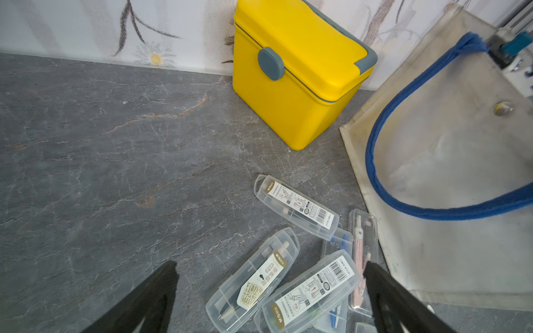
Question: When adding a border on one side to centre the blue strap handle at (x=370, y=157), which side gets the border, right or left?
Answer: Right

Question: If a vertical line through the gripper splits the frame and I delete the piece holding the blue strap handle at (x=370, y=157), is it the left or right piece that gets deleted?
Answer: Right

